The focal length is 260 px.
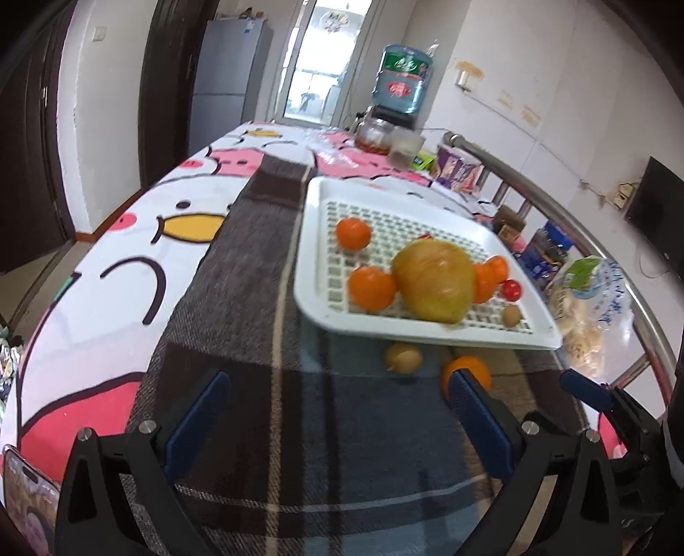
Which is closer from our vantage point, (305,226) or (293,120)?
(305,226)

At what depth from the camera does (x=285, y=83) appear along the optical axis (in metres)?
2.150

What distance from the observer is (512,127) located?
949mm

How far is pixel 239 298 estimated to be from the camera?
20.3 centimetres

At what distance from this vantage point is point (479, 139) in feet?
3.408

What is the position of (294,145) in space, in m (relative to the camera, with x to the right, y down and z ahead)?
(-0.103, -0.357, 0.551)

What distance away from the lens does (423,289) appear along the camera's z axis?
189 mm

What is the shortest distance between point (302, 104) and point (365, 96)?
0.750 meters

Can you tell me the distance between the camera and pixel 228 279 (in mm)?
213

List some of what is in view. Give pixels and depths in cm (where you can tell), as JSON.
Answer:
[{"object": "glass teapot", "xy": [374, 135]}, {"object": "water jug", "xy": [404, 79]}, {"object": "metal rail", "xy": [535, 188], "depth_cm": 55.3}, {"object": "big yellow-green apple", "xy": [434, 285], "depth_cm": 18.4}, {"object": "phone", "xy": [26, 505]}, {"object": "white slotted tray", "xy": [316, 257]}]

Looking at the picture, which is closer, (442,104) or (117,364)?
(117,364)

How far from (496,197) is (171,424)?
3.167 ft

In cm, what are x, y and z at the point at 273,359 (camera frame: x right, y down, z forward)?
(-4.4, 4.5, 17.5)

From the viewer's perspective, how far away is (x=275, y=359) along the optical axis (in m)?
0.175

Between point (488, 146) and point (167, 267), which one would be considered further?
point (488, 146)

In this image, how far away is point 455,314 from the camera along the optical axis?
19.0cm

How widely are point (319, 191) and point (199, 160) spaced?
0.901 ft

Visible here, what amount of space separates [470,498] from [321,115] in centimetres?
329.5
